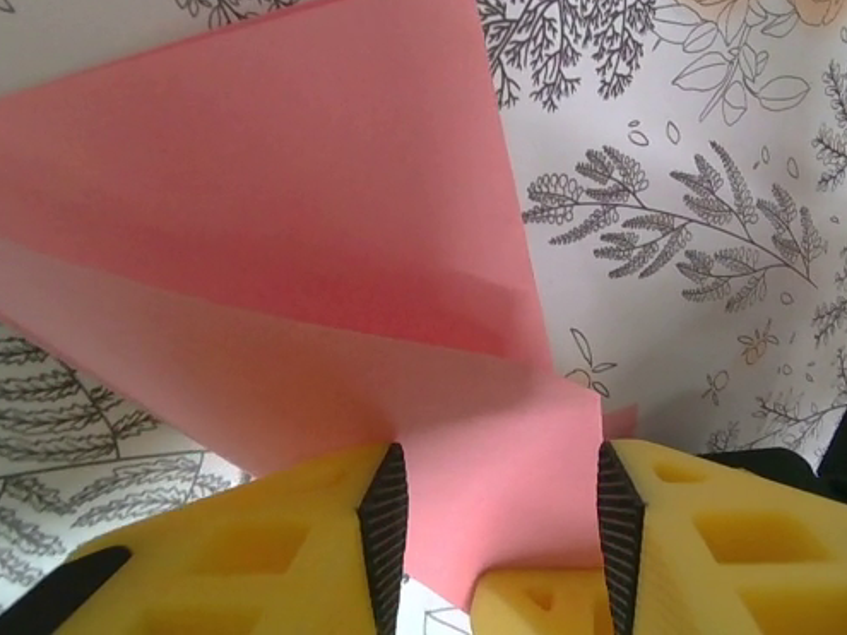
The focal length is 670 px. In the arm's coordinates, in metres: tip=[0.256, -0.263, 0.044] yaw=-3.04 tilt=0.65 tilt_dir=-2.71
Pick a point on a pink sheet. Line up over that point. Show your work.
Pink sheet: at (254, 223)
Where the gripper would land: (462, 436)
Gap right in the picture ≈ -0.024 m
Gap up in the picture ≈ 0.035 m
Picture right, in the arm's axes = (cos(yaw), sin(yaw)) = (cos(-3.04), sin(-3.04)) = (-0.995, -0.101)
Picture up, in the arm's axes = (-sin(yaw), cos(yaw)) = (0.101, -0.995)
Move = gap right · picture right + gap up · picture up = -0.024 · (-0.995, -0.101) + 0.035 · (0.101, -0.995) = (0.027, -0.032) m
New position = tip + move = (0.256, -0.263) + (0.027, -0.032) = (0.283, -0.295) m
Distance to move = √(0.027² + (-0.032)²) = 0.042 m
Lined up already (within 0.02 m)? 0.042 ≥ 0.02, so no
